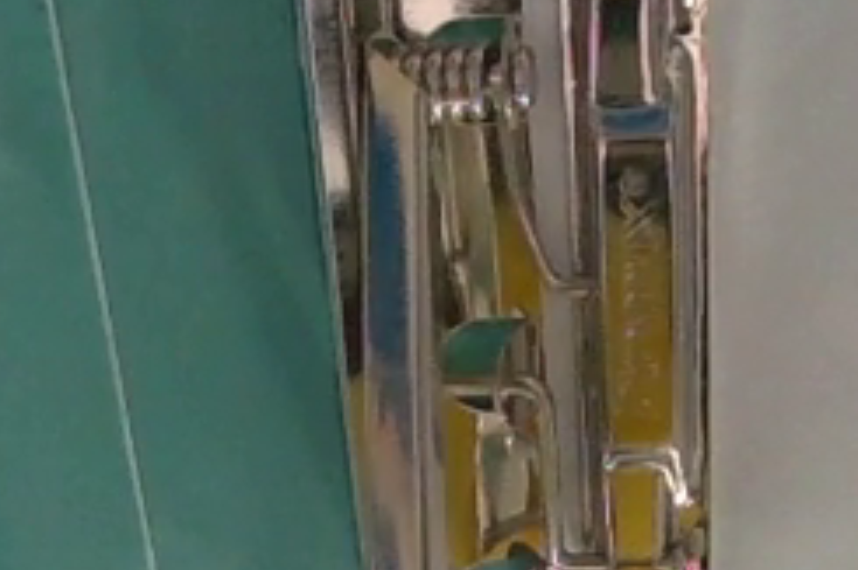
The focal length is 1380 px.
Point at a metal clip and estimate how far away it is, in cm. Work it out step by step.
Position in the image: (520, 309)
Edges: (325, 230), (702, 192)
Apparent size = sqrt((702 - 325)^2 + (230 - 192)^2) = 379 px
Physical size: about 2.9 cm
Distance = focal length * physical size / apparent size = 1380 * 2.9 / 379 = 10.6 cm
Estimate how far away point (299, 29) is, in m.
0.107
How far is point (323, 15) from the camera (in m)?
0.105
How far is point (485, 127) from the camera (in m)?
0.104
